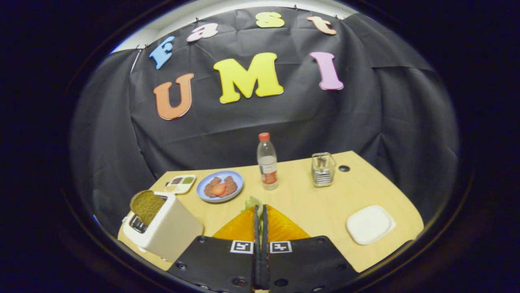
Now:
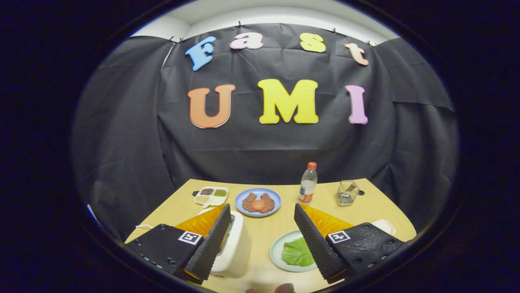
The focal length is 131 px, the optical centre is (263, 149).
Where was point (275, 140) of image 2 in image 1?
[239, 119]
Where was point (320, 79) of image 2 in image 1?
[280, 50]
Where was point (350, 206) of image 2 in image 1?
[330, 186]
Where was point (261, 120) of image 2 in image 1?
[222, 100]
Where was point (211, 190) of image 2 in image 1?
[181, 179]
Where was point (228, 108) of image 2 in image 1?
[189, 96]
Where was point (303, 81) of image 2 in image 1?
[260, 55]
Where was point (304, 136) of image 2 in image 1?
[270, 110]
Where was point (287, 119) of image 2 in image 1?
[248, 95]
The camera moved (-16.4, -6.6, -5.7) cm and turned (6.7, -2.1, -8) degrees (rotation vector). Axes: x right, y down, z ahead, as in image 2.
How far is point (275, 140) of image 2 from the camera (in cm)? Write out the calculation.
In image 1: (239, 119)
Lens distortion: too large to triangulate
Depth by eye ≈ 79.6 cm
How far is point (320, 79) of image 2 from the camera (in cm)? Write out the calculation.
In image 1: (280, 50)
Lens distortion: too large to triangulate
Depth by eye ≈ 66.8 cm
